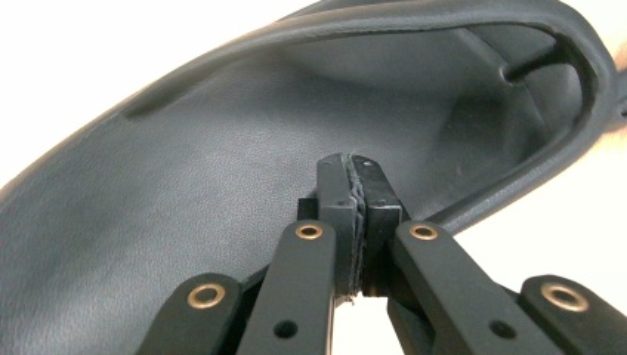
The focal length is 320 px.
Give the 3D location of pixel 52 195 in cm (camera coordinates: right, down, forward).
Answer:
(-9.7, 0.7, 11.8)

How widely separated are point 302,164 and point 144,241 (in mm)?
76

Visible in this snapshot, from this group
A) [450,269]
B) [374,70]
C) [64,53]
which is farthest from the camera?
[374,70]

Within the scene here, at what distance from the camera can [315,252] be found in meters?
0.068

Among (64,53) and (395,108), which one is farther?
(395,108)

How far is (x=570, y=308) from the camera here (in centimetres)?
5.6

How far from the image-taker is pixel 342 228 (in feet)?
0.268

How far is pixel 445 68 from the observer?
0.575 ft

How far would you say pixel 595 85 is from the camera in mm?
145

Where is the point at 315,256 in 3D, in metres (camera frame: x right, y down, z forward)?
(0.000, 0.016, 0.067)

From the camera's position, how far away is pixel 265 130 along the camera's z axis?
0.515 ft

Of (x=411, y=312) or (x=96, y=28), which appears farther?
(x=96, y=28)

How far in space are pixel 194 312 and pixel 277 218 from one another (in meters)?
0.090

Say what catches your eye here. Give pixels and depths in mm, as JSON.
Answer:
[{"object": "slipper", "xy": [221, 193], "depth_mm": 145}]

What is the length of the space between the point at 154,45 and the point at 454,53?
152 millimetres

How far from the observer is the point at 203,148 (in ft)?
0.480

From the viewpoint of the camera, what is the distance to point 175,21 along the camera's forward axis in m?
0.144

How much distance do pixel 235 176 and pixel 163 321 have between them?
98mm
